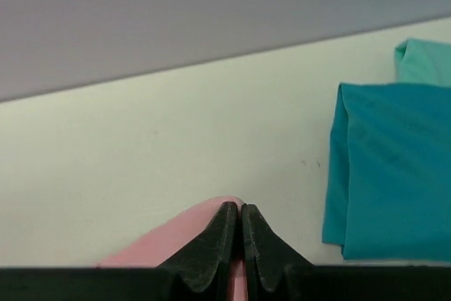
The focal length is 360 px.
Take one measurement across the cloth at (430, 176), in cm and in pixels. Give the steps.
Physical span ≈ 16.7 cm
Edges: (425, 259), (437, 88)
Span in the image = sqrt((437 - 425)^2 + (259 - 88)^2) = 171 px
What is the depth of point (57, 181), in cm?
40.5
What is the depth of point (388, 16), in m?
0.458
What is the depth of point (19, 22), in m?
0.367
